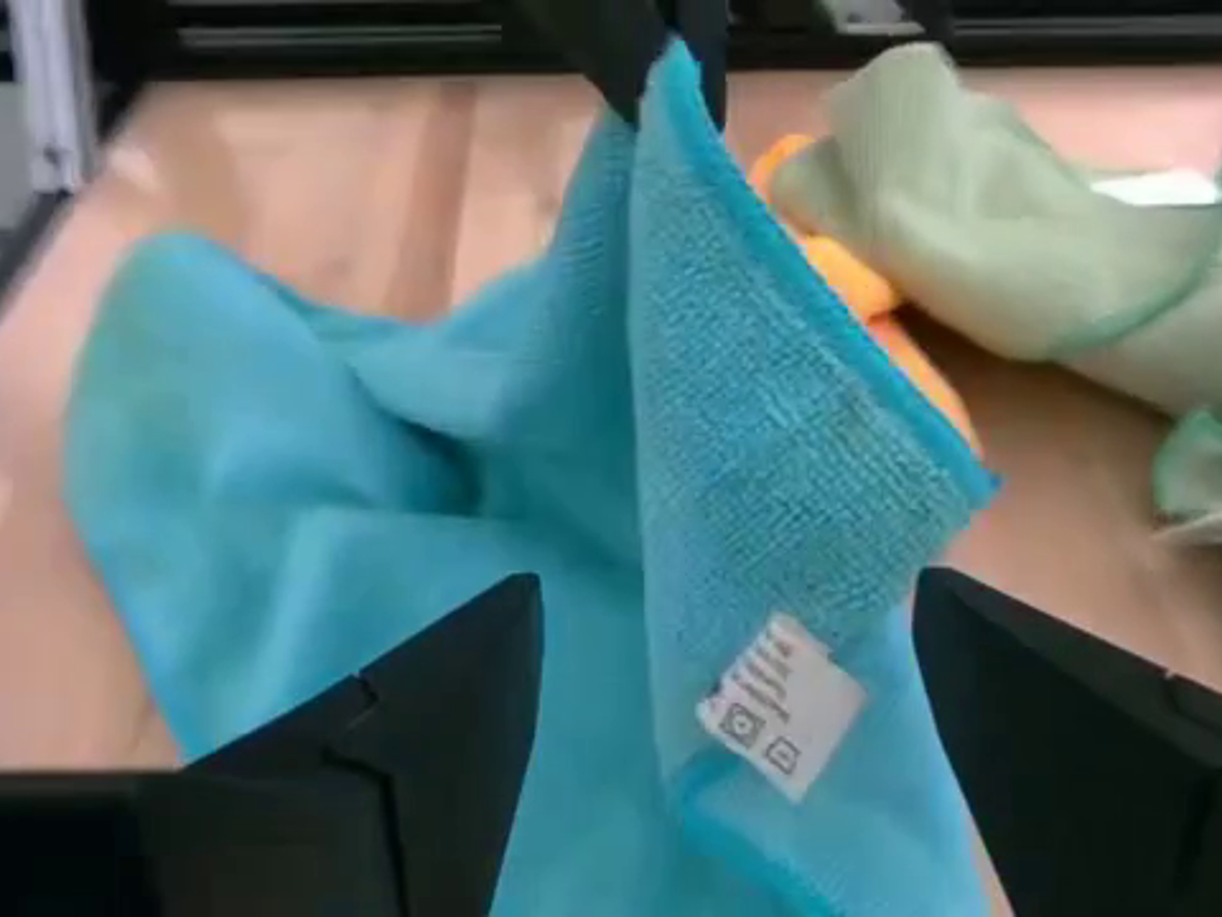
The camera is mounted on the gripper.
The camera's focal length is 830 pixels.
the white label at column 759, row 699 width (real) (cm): 2.3
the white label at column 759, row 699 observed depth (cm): 13.6
